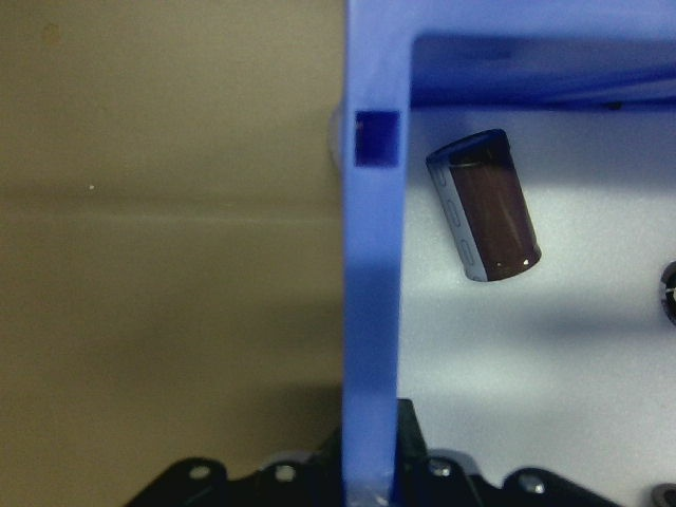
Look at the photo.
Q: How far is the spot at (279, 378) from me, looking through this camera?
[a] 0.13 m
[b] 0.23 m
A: [b] 0.23 m
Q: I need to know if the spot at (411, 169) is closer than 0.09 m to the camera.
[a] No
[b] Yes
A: [a] No
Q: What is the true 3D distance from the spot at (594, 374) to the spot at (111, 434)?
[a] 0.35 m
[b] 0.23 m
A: [b] 0.23 m
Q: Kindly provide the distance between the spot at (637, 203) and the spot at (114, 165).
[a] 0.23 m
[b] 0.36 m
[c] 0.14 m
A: [a] 0.23 m
